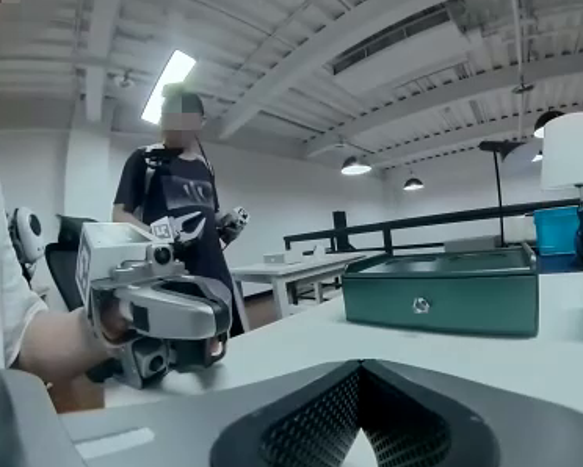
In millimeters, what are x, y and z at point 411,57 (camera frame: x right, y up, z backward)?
(1134, 1906, -1966)

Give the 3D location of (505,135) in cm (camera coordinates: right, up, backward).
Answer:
(390.0, 199.8, -314.2)

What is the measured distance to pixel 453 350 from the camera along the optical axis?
175 millimetres

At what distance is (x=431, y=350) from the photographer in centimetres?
18.7

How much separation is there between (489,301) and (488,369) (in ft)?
0.243

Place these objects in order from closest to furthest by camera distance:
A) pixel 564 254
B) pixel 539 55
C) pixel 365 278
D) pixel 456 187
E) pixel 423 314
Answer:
pixel 423 314 < pixel 365 278 < pixel 564 254 < pixel 539 55 < pixel 456 187

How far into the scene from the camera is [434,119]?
3.469 m

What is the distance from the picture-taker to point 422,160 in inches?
168.14

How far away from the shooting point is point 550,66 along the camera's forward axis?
59.45 inches

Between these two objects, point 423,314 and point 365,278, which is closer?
point 423,314

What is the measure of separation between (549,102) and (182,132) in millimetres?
5377

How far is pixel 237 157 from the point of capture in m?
4.143

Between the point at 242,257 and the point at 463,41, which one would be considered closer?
the point at 463,41

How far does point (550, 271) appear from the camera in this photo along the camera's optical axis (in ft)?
0.986

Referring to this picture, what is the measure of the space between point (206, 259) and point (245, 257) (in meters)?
3.130

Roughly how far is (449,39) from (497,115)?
2701mm

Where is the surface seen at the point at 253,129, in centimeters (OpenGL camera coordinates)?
(-74.7, 187.4, -425.7)

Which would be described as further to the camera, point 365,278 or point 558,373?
point 365,278

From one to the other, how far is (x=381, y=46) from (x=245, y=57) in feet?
5.026

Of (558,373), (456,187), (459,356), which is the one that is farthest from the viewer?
(456,187)

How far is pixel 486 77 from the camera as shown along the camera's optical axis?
222.5cm

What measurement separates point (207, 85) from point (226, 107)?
0.593 m

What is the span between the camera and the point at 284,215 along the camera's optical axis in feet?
14.632
